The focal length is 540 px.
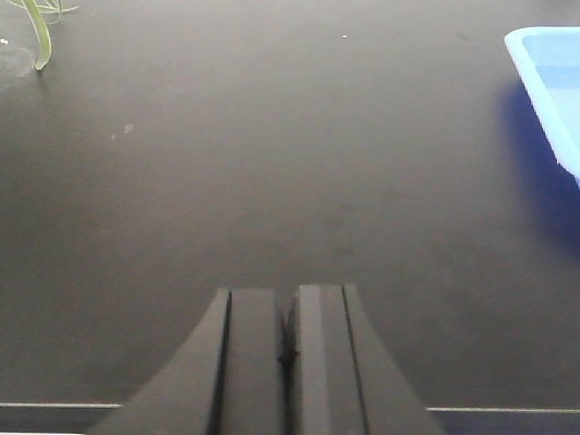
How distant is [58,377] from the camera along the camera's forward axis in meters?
0.265

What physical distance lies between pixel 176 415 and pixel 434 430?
0.113 feet

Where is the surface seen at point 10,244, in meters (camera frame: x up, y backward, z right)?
(-0.017, -0.340, -0.176)

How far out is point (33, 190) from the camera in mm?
386

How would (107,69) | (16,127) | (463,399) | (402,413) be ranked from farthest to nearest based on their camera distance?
(107,69) > (16,127) > (463,399) > (402,413)

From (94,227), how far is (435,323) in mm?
219

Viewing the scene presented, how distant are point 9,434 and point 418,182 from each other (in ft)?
0.906

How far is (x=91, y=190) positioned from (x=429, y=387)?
262 mm

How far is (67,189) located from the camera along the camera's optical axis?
38.5cm

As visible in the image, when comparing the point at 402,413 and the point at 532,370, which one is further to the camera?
the point at 532,370

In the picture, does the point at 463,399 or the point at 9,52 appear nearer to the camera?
the point at 463,399

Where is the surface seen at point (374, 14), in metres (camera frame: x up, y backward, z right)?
(0.243, -0.636, 0.102)

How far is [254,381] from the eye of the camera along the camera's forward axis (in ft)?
0.289

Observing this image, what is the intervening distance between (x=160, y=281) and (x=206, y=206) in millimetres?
70

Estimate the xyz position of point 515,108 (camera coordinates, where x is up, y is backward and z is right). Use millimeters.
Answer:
(89, -440, 184)

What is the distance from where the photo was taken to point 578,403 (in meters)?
0.242

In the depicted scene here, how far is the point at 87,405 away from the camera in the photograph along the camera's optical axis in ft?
0.832

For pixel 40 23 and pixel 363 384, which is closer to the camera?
pixel 363 384

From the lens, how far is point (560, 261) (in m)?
0.307

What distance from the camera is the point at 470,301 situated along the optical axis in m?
0.287

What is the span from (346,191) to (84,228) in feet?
0.571

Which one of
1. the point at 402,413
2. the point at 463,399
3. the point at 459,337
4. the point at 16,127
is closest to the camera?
the point at 402,413

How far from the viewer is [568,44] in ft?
1.574
